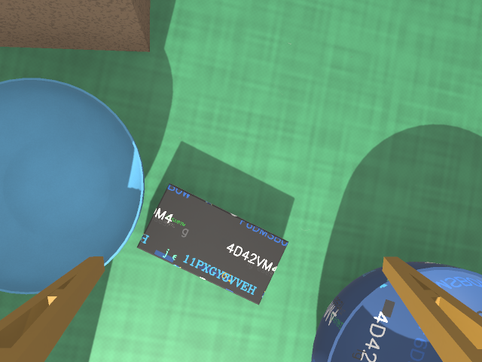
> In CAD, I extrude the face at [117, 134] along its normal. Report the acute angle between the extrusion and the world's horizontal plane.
42 degrees
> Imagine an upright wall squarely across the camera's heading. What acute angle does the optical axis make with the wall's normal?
84 degrees
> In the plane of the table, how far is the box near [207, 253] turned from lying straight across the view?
26 degrees
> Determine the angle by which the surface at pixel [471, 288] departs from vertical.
14 degrees
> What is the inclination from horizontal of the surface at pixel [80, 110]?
45 degrees
